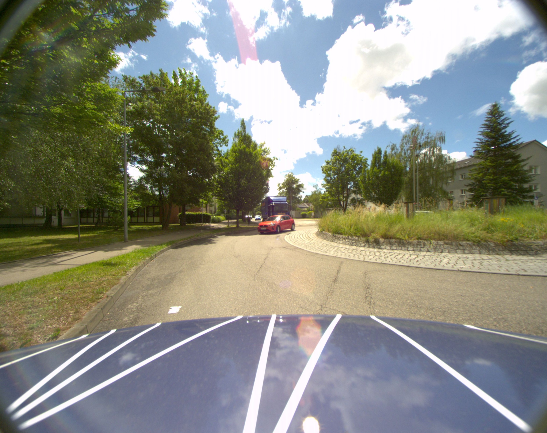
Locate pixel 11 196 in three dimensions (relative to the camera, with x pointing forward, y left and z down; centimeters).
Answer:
(690, 946, -80)

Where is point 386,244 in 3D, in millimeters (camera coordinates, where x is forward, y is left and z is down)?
(7783, -4543, 1024)

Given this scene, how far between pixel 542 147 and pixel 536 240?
136 ft

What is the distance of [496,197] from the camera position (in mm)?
24549

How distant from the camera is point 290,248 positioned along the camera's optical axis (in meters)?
9.91

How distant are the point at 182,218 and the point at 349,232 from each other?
2099 centimetres

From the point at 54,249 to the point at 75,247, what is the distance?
68 centimetres

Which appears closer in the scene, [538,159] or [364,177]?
[364,177]

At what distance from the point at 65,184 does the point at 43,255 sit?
2.98 m

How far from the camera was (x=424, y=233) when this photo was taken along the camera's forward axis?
716 centimetres

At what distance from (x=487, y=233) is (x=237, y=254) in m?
9.64

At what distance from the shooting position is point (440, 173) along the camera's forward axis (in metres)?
33.4

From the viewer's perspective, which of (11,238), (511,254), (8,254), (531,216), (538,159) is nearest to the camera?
(511,254)

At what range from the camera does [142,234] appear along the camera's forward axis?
15364mm

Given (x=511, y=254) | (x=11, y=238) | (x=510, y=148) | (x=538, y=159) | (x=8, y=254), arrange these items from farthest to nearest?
(x=538, y=159) → (x=510, y=148) → (x=11, y=238) → (x=8, y=254) → (x=511, y=254)

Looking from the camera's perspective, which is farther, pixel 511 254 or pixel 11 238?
pixel 11 238

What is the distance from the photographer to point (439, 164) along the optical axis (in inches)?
1196

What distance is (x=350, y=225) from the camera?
10.2 meters

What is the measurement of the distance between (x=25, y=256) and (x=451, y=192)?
52503mm

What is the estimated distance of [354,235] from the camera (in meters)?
9.15

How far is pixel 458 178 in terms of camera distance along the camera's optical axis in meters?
35.0

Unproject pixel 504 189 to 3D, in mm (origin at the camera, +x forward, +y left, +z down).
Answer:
(25360, -30393, -3772)

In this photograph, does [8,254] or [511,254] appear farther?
[8,254]
